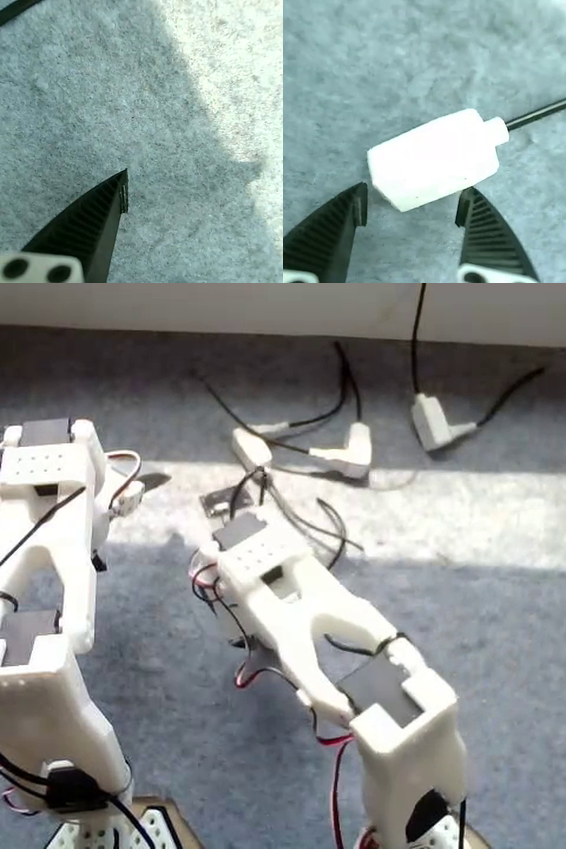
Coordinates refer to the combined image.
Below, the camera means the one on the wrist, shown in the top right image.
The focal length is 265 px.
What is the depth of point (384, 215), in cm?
14.9
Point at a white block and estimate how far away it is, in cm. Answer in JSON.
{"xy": [434, 160], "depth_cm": 10.6}
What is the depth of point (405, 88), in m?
0.11
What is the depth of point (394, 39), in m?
0.10
